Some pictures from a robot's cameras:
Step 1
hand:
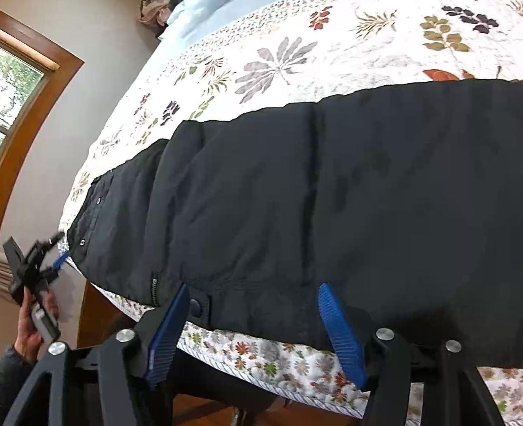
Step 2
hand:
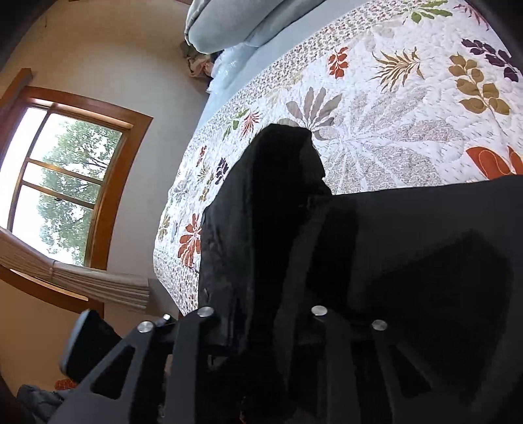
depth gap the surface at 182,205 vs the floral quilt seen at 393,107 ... 0.55 m
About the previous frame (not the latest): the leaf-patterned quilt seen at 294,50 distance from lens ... 0.34 m
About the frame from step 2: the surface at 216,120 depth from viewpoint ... 0.72 m
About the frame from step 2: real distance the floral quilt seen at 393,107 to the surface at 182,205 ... 0.69 m
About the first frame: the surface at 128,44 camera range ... 1.46 m
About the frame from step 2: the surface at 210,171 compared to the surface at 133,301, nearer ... the surface at 210,171
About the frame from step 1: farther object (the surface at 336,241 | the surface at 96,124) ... the surface at 96,124
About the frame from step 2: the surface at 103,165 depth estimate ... 1.26 m
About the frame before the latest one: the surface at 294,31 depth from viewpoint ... 0.37 m
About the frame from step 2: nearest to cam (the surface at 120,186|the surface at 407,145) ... the surface at 407,145
